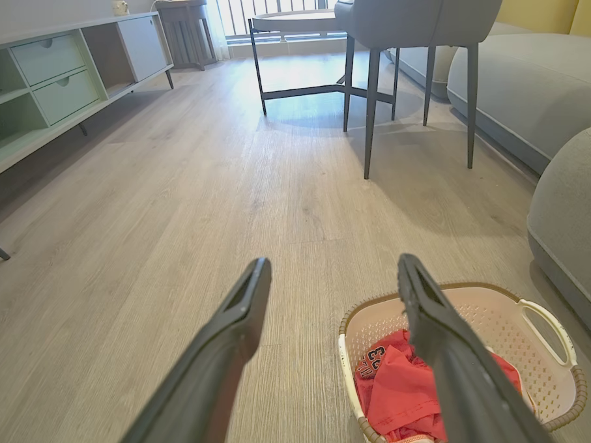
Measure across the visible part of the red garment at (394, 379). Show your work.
Physical size ≈ 15.3 cm
Endpoints: (385, 337), (407, 437)
Apparent size = √((407 − 385)² + (437 − 337)²) = 102 px
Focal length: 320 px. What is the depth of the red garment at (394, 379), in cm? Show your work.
Distance from the camera = focal length × physical size ÷ apparent size = 320 × 15.3 ÷ 102 = 48.0 cm
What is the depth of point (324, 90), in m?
1.682
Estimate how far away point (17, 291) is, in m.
0.759
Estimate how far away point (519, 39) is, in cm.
132.0
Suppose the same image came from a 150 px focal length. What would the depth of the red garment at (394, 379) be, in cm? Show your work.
Distance from the camera = focal length × physical size ÷ apparent size = 150 × 15.3 ÷ 102 = 22.5 cm
